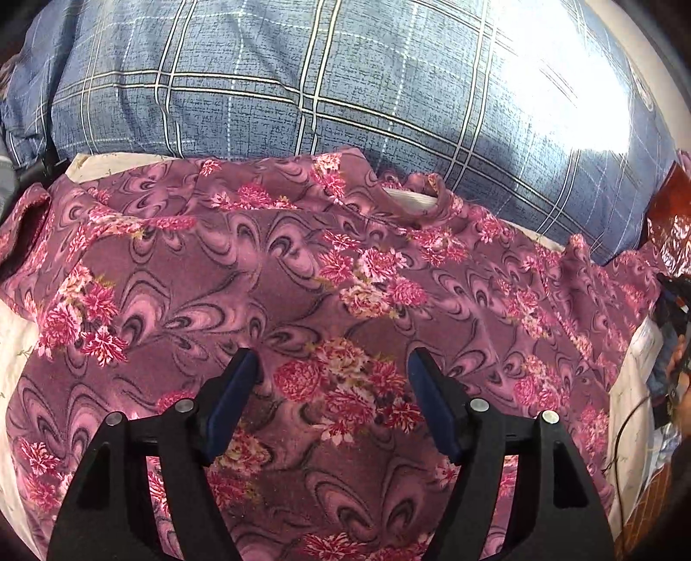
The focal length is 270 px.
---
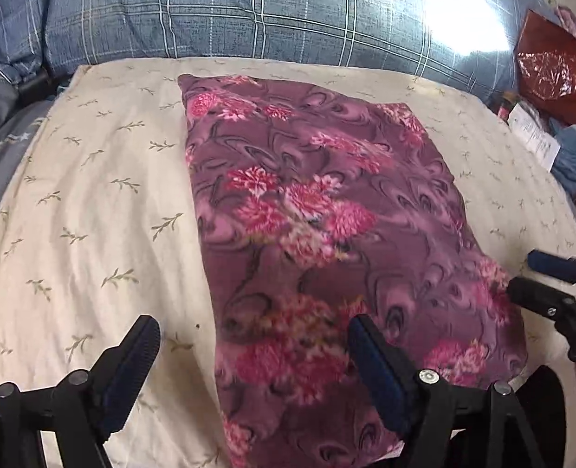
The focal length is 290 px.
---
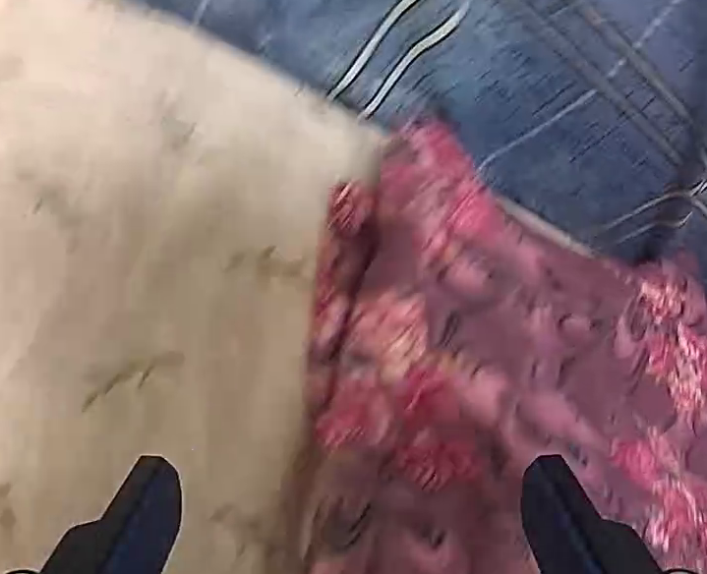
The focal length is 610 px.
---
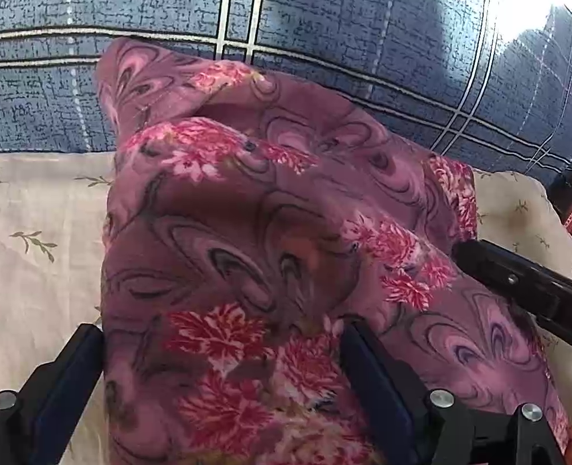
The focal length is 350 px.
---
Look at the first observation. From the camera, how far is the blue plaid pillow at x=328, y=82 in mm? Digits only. 174
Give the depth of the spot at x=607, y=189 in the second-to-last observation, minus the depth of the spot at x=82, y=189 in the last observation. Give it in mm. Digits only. 125
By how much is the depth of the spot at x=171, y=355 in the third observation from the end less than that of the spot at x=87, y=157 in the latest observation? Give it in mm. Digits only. 23
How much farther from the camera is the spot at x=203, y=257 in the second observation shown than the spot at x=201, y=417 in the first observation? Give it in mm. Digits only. 74
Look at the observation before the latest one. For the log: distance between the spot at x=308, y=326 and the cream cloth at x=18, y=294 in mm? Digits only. 90
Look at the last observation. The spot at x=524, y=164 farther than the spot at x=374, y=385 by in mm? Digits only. 224
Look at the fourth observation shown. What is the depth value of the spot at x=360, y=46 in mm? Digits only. 188
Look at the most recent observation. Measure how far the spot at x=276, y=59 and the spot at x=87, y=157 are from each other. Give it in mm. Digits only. 117
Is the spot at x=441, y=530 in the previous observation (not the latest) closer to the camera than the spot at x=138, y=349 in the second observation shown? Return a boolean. false
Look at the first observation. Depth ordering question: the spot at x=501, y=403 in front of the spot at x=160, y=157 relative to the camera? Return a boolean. true
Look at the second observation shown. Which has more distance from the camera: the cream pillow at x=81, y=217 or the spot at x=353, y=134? spot at x=353, y=134
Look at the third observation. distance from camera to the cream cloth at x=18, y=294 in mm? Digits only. 149
